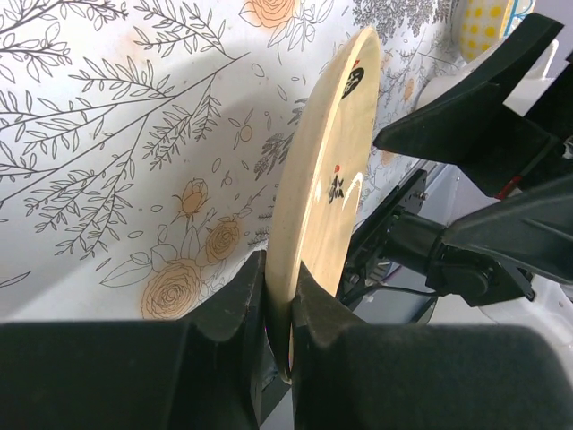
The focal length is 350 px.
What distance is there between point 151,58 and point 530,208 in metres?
0.176

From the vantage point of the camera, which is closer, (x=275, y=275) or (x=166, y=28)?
(x=275, y=275)

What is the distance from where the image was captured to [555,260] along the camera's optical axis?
0.594ft

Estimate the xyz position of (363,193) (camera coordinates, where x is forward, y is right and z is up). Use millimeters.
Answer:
(343, 82, 25)

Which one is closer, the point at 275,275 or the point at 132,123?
the point at 275,275

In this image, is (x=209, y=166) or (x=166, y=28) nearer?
(x=166, y=28)

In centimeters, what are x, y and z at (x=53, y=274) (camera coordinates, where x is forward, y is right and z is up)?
(14.1, -9.2, -2.3)

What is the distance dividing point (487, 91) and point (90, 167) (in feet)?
0.740

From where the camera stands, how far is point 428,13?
318 millimetres

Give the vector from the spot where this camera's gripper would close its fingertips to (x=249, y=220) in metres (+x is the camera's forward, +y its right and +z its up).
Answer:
(0.075, -0.018, 0.016)

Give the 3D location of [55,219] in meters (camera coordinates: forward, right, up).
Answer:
(0.135, -0.086, 0.000)

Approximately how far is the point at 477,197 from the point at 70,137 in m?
0.683

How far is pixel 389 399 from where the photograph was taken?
0.097ft

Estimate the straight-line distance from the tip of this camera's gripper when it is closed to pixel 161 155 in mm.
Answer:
71

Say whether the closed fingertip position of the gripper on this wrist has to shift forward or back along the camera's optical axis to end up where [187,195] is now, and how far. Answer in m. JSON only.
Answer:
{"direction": "forward", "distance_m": 0.030}

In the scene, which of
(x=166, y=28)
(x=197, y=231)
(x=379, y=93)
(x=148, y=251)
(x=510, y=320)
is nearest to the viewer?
(x=166, y=28)

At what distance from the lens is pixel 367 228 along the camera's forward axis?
0.384 meters

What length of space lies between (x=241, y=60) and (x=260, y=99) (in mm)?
25

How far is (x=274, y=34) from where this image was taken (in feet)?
0.611

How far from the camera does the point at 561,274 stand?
180 mm

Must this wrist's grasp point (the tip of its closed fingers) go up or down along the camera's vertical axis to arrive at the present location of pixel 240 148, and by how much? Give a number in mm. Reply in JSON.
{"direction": "up", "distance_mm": 57}

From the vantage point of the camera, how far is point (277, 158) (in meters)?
0.224

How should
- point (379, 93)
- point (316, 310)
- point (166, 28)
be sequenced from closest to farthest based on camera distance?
point (316, 310) < point (166, 28) < point (379, 93)

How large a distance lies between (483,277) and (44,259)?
34.3 cm

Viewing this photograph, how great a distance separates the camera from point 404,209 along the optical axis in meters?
0.417

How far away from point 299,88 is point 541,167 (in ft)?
0.521

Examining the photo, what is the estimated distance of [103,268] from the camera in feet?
0.516
